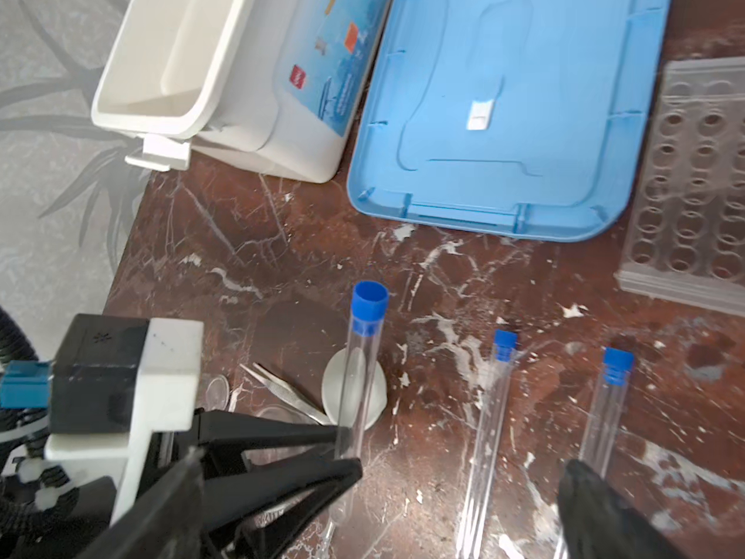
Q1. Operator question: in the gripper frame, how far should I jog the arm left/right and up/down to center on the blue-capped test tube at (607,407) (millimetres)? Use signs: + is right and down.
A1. (149, 108)

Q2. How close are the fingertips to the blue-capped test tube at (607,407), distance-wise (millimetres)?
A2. 219

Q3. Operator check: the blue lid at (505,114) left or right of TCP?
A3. right

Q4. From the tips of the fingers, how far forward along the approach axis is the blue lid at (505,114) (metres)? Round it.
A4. 0.29

